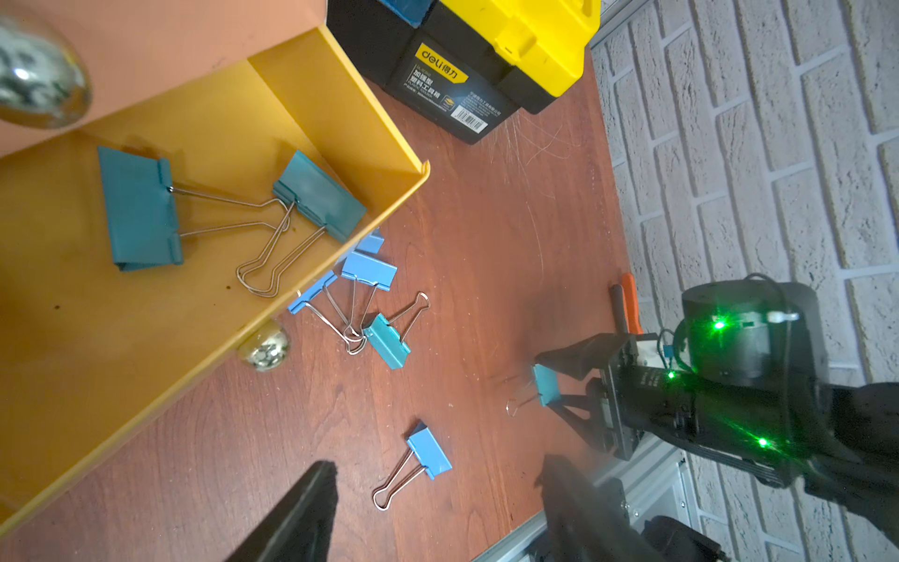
Query: How far should the hand move laterally to line up with the pulled-out yellow drawer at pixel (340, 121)? Answer in cm. Tell me briefly.
Result: Something like 5.9 cm to the left.
Query: I'm aiming for the lone blue clip: left or right from here? Answer in a sentence.
Result: For the lone blue clip, it's left.
Query: would 20 cm of forward travel leave the gripper short of the lone blue clip
Result: Nope.
Query: gripper cam: up or down to line up with the pulled-out yellow drawer? Answer in a sentence.
Result: It has to go up to point at the pulled-out yellow drawer.
